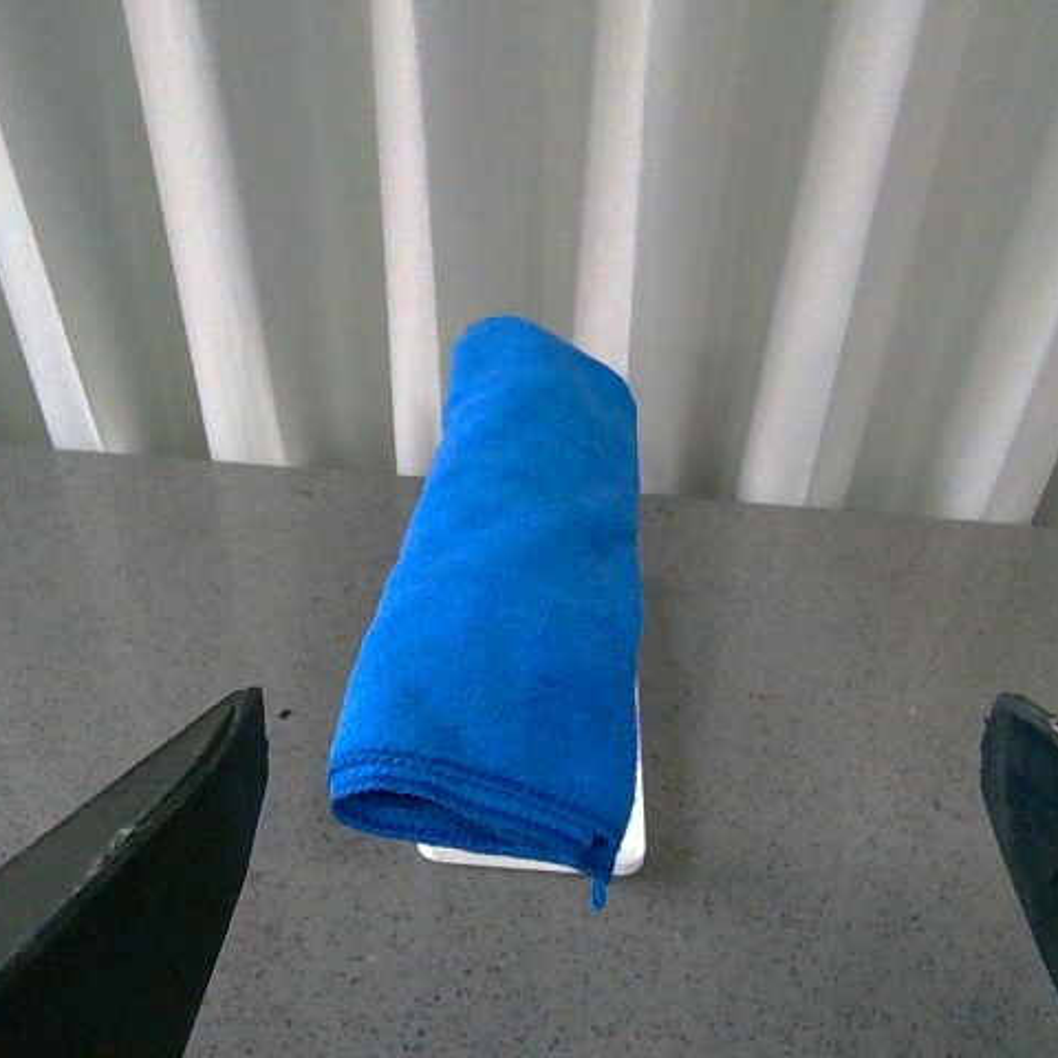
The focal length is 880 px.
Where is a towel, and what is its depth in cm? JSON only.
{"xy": [486, 728], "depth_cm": 27.6}
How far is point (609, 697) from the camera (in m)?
0.304
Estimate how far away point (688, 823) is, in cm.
43.5
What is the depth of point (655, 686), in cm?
52.2
